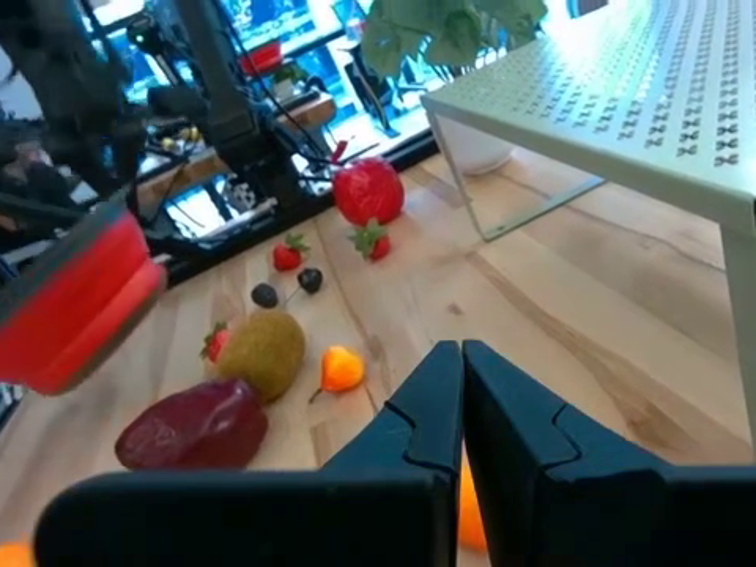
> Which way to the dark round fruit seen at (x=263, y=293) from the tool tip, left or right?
left
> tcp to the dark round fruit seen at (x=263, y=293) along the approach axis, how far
38.1 centimetres
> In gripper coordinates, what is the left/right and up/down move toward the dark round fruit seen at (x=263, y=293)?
16.9 centimetres left; 13.9 centimetres down
